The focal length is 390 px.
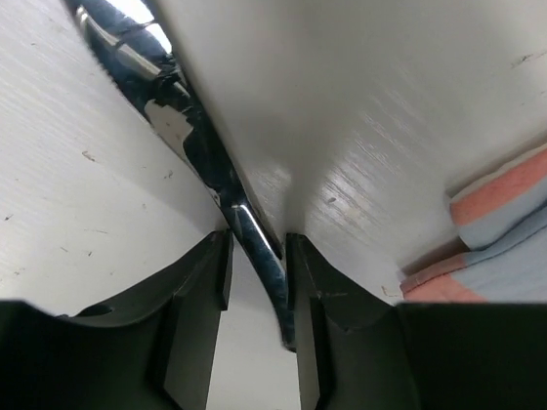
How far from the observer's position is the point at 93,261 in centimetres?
15.9

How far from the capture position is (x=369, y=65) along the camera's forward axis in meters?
0.102

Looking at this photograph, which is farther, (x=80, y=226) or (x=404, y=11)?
(x=80, y=226)

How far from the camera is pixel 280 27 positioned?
9.6 centimetres

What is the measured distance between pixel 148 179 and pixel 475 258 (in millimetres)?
123

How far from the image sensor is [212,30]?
0.097 meters

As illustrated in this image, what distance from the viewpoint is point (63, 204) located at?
0.138 m

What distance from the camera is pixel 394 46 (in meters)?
0.099

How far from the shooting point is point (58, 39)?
0.323 ft

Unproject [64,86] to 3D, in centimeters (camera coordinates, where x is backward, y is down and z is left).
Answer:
(-10.7, -3.4, 5.9)

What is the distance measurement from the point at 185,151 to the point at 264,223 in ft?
0.131

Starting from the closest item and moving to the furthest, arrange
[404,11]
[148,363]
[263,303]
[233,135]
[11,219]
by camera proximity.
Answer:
[148,363] < [404,11] < [233,135] < [11,219] < [263,303]

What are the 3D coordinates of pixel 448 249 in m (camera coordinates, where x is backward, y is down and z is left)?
(-0.151, 0.017, -0.069)

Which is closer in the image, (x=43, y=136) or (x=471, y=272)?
(x=43, y=136)

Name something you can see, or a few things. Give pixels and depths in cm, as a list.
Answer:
- shiny steel utensil (252, 228): 14.2 cm

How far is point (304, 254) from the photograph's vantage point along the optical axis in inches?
4.61
